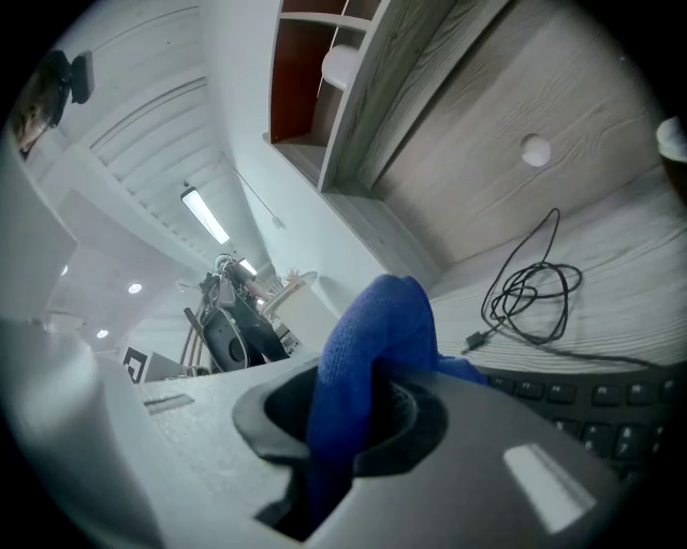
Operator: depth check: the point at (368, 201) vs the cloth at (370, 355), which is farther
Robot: point at (368, 201)
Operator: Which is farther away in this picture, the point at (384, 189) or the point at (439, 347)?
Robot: point at (384, 189)
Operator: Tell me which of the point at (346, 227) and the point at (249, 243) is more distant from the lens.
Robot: point at (249, 243)
